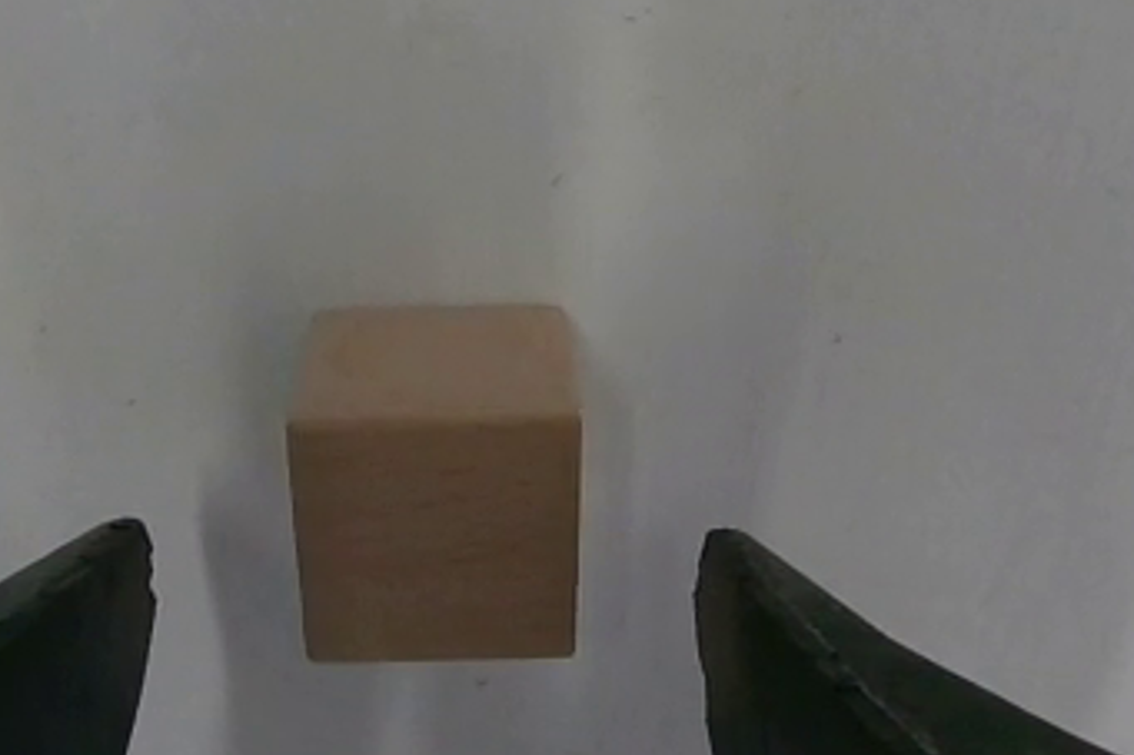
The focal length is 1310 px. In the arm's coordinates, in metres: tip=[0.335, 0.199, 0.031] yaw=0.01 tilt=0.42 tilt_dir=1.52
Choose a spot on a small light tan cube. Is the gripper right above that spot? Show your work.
Small light tan cube: at (433, 414)
Going straight down, the gripper lands at: (419, 554)
Gap right in the image ≈ 0.002 m
Gap up in the image ≈ 0.022 m
Image right, in the arm's axes = (cos(yaw), sin(yaw)) = (cos(0.01), sin(0.01)) = (1.000, 0.010)
Image up, in the arm's axes = (-sin(yaw), cos(yaw)) = (-0.010, 1.000)
Move = gap right · image right + gap up · image up = 0.002 · (1.000, 0.010) + 0.022 · (-0.010, 1.000) = (0.002, 0.022) m
New position = tip + move = (0.335, 0.199) + (0.002, 0.022) = (0.337, 0.221) m
Distance to move = √(0.002² + 0.022²) = 0.022 m
Lined up (within 0.02 m)? 0.022 ≥ 0.02, so no
